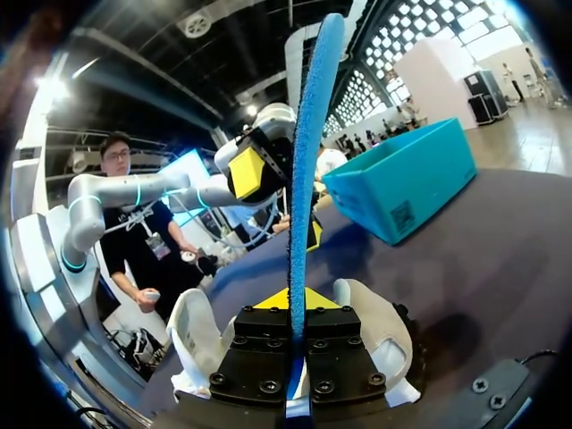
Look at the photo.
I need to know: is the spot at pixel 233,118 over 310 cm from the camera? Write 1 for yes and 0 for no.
1
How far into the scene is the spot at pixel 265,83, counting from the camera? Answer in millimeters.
5340 mm
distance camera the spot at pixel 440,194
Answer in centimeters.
28.3 cm
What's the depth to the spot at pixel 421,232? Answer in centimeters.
27.6 cm
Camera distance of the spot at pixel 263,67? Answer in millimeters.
4518 mm
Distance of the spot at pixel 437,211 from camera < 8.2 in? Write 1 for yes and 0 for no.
0
